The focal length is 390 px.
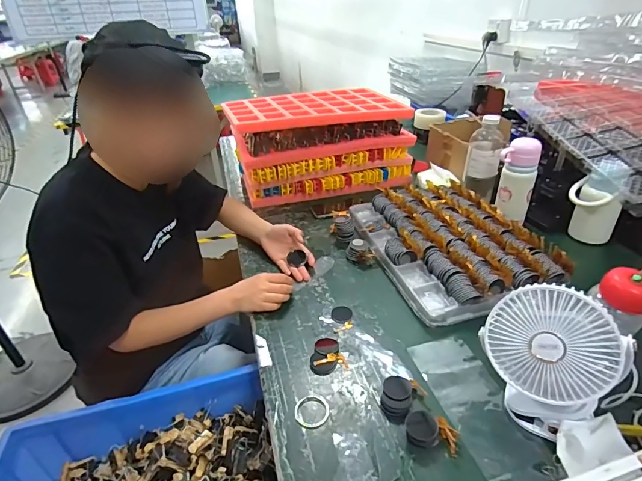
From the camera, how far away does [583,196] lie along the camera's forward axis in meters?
0.862

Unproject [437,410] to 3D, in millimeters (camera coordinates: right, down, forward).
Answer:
(167, 244, 552)

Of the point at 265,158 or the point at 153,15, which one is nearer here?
the point at 265,158

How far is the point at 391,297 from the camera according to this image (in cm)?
75.8

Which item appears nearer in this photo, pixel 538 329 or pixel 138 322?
pixel 538 329

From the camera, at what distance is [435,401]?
56.6 centimetres

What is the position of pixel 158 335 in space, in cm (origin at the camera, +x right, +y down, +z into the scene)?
(-30.7, 18.1, 72.9)

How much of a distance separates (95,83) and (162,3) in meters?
1.641

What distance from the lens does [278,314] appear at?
0.739 metres

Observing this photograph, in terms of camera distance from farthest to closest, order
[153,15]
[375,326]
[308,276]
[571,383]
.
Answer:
[153,15]
[308,276]
[375,326]
[571,383]

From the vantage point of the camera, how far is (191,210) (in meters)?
0.929

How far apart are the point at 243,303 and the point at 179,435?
0.241 metres

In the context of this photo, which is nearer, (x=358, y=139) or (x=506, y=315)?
(x=506, y=315)

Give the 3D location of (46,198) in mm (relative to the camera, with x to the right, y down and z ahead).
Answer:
(-470, -72, 660)

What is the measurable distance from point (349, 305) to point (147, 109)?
500 millimetres

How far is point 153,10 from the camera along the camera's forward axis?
1.902 meters

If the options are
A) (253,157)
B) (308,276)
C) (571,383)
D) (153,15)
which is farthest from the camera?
(153,15)

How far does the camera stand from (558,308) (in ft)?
1.553

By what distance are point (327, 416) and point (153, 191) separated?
57.1 centimetres

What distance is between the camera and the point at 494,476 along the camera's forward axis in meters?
0.475

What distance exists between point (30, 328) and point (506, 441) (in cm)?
233.4

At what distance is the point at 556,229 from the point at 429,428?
2.166ft

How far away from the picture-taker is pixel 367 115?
1.056 metres
